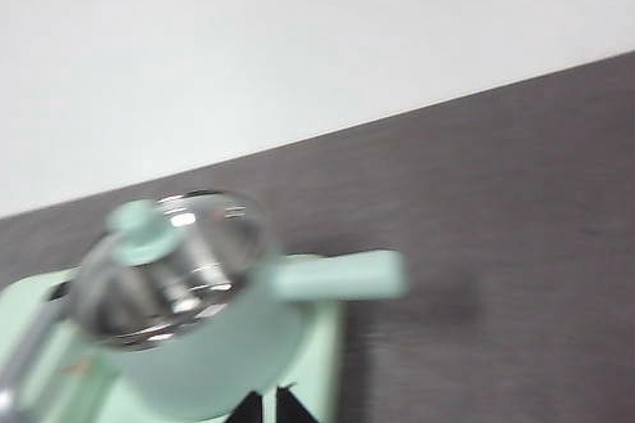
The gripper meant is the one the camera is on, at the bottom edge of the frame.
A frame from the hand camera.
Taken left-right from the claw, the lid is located 62 millimeters left.
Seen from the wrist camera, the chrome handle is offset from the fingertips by 178 millimeters left.
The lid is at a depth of 402 millimeters.
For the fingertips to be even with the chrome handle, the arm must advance 231 millimeters.
